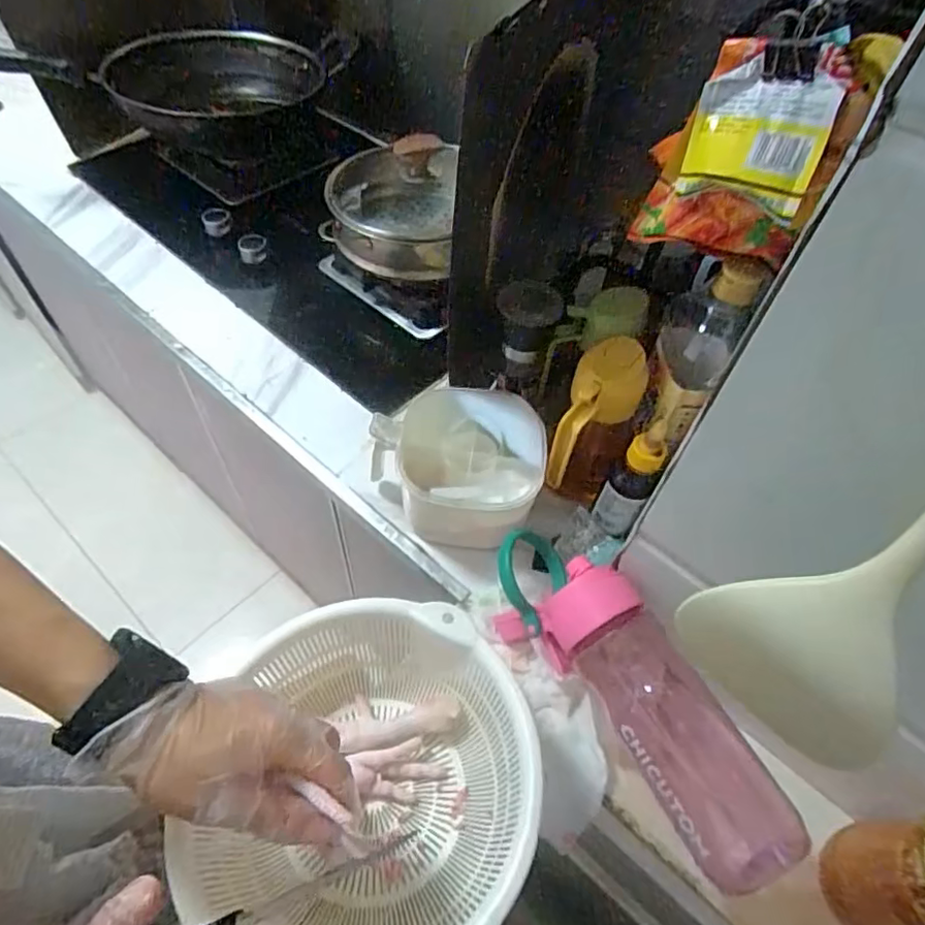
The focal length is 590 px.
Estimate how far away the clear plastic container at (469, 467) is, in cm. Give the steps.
Opposite edges: (370, 468), (545, 467)
Real size ≈ 17.6 cm
Size in pixels = √((545 − 370)² + (468 − 467)²) = 175 px
Depth = focal length × real size ÷ size in pixels = 590 × 17.6 ÷ 175 = 59.3 cm
